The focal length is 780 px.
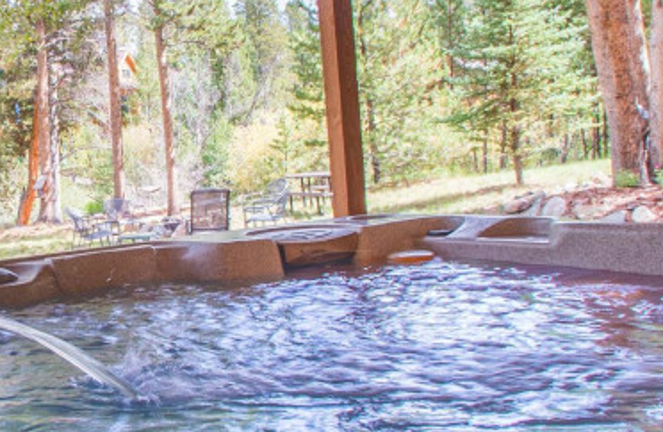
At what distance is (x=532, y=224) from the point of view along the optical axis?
4.35m

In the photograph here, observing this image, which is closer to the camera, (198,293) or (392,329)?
(392,329)

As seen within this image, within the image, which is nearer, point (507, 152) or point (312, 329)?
point (312, 329)

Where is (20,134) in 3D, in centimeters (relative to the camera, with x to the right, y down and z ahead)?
(-618, -158, 1547)

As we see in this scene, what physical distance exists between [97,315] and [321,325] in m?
1.14

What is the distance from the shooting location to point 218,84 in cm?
2035

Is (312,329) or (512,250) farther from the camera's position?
(512,250)

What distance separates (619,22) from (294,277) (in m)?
4.88

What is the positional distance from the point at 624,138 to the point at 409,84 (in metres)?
8.09

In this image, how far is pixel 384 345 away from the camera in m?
2.66

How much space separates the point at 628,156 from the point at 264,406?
254 inches

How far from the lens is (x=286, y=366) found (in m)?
2.50

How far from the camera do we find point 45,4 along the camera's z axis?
11109 millimetres

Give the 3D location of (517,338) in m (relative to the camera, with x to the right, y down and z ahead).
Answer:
(0.62, 0.41, 2.62)

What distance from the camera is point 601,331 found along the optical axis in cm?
262

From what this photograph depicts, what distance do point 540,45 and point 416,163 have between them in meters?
4.28

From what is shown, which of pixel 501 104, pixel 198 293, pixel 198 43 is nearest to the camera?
pixel 198 293

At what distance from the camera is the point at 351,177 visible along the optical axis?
4.39m

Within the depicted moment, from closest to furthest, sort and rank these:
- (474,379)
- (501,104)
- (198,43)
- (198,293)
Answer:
1. (474,379)
2. (198,293)
3. (501,104)
4. (198,43)

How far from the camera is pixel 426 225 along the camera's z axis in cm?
469

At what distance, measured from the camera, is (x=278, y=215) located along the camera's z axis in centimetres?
1048

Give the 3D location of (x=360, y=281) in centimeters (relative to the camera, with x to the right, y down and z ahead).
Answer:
(14, 33, 385)

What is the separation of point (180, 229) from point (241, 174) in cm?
841
